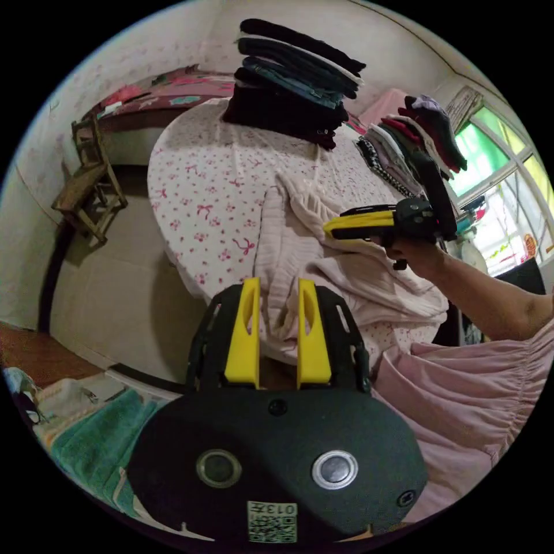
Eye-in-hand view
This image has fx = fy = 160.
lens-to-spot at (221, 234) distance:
231 mm.
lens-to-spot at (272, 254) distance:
233 mm.
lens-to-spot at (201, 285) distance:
201 mm.
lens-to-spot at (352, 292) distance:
254 mm.
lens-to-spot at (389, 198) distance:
500 mm.
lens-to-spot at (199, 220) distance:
225 mm.
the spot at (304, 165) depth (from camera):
358 mm.
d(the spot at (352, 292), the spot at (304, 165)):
339 mm.
